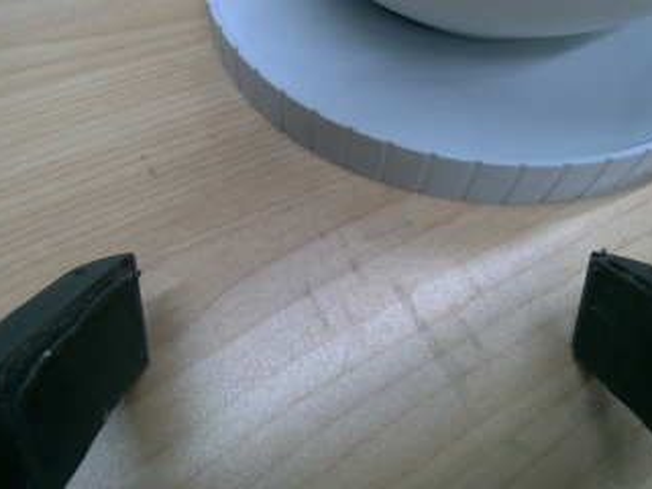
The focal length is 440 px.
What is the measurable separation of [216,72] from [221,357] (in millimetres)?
90

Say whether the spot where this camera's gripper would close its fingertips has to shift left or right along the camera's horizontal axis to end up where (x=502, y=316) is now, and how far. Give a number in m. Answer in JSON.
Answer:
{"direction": "right", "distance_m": 0.035}

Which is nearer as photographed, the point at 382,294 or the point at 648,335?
the point at 648,335

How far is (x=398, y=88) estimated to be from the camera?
124 mm

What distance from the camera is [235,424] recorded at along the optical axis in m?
0.09

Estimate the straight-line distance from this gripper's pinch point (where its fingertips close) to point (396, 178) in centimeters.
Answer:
2.8

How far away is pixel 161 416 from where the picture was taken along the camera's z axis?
92 millimetres

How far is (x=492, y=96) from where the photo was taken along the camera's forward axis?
12.4 centimetres

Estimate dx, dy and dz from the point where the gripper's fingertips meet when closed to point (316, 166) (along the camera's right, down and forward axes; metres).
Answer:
(-0.009, -0.029, 0.009)

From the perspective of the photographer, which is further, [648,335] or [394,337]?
[394,337]

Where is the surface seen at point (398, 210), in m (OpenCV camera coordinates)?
(0.019, -0.009, 0.117)

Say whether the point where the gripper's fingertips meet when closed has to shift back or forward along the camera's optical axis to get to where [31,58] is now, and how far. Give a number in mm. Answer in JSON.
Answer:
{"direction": "forward", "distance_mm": 26}

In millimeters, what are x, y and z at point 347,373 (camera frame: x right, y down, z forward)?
(5, 28, 97)

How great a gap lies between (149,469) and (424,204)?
8.9 cm

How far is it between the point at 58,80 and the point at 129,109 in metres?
0.03

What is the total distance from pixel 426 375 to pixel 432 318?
13 mm

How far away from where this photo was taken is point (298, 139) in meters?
0.12

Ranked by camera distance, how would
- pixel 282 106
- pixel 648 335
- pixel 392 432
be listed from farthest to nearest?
pixel 282 106 → pixel 392 432 → pixel 648 335

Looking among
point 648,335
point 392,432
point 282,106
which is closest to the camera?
point 648,335

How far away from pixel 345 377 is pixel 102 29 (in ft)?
0.46

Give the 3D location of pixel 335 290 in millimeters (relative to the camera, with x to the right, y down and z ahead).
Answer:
(2, 11, 106)

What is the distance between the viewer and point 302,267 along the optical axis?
0.355 ft

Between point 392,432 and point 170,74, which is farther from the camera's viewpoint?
point 170,74

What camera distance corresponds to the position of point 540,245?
0.11m

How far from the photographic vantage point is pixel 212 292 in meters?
0.10

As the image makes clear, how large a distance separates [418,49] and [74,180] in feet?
0.35

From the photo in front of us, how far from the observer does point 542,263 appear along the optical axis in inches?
4.37
